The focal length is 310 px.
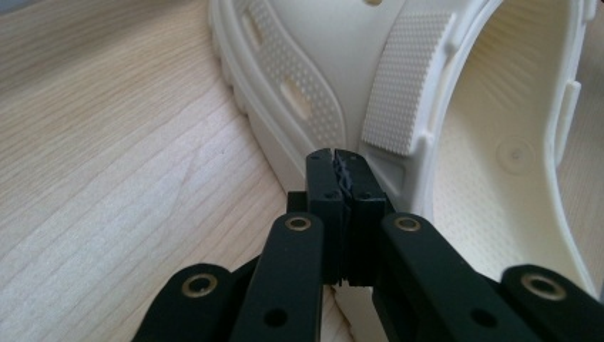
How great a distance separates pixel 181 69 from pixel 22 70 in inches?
2.43

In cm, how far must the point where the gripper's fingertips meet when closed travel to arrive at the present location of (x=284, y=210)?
4.1

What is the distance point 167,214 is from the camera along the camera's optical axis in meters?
0.13

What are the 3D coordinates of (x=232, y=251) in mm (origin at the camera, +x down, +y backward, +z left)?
(34, -132, 29)

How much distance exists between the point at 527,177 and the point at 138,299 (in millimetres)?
199

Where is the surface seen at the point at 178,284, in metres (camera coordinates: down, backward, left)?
(0.022, -0.059, 0.024)

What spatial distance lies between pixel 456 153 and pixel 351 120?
104 millimetres

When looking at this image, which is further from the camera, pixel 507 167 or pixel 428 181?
pixel 507 167

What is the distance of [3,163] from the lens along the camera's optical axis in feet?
0.38

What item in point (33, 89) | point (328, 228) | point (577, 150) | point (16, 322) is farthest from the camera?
point (577, 150)

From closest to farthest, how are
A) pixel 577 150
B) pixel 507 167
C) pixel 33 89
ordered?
pixel 33 89, pixel 507 167, pixel 577 150

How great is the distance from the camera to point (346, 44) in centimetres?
10.5

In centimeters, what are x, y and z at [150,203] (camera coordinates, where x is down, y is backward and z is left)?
(1.3, -12.7, 6.3)

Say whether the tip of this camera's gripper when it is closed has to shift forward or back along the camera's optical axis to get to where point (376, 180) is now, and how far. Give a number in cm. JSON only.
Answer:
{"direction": "back", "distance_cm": 2.3}

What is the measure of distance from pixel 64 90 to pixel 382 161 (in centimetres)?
13.3

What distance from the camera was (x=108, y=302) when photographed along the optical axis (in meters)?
0.11

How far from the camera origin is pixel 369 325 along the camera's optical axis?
0.10 meters

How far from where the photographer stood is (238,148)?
0.479 ft

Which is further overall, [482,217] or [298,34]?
[482,217]

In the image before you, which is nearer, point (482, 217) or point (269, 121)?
point (269, 121)

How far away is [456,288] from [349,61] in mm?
78

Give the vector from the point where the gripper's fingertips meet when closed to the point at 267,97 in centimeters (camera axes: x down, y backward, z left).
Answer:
(-3.2, -1.7, 2.4)

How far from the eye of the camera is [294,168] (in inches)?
4.99

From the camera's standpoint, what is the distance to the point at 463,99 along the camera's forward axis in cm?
18.0

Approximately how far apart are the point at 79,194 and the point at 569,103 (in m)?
0.23

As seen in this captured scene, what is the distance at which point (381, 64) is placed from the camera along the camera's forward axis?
9.7cm

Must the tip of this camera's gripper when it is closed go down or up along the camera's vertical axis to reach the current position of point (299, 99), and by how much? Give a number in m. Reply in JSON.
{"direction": "up", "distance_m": 0.030}
